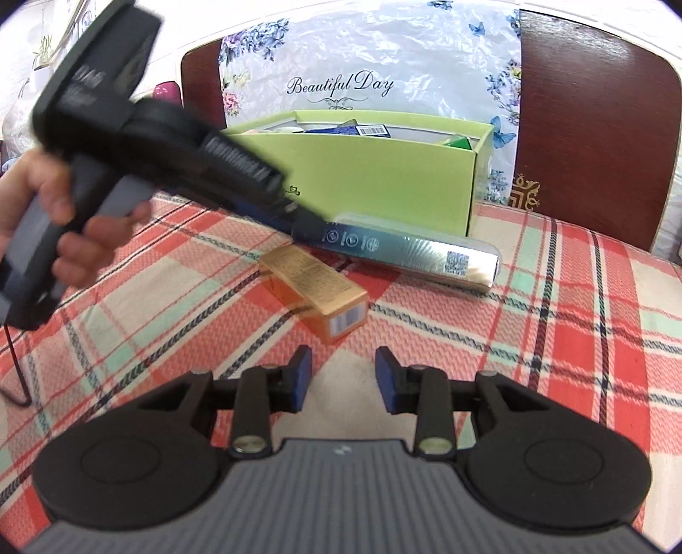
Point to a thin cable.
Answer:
(17, 367)

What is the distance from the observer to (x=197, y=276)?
0.241 m

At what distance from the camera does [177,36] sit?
1.594 feet

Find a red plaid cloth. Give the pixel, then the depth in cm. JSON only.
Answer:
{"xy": [554, 341], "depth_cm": 16.8}

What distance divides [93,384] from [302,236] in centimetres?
16.7

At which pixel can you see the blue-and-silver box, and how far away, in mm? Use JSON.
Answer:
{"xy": [409, 252], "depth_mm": 196}

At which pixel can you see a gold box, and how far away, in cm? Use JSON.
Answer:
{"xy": [316, 286], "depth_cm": 18.0}

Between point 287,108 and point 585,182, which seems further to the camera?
point 287,108

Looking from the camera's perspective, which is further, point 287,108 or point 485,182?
point 287,108

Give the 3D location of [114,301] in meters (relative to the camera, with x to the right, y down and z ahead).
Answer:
(-0.194, 0.021, 0.218)

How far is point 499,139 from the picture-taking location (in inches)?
12.07

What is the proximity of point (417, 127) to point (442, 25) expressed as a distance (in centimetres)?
13.7

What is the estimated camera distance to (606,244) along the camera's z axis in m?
0.245

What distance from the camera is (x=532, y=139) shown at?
285 millimetres

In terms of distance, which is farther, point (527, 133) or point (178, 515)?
point (527, 133)

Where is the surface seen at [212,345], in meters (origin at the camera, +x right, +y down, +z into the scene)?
(-0.080, 0.042, 0.180)

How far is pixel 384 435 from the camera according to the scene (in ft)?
0.437

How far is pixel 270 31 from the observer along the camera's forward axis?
37.0 centimetres

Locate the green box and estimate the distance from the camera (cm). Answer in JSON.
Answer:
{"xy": [384, 179], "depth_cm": 23.6}

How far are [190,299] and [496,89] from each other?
369mm

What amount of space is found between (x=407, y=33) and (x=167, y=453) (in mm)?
422

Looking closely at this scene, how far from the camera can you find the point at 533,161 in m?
0.298
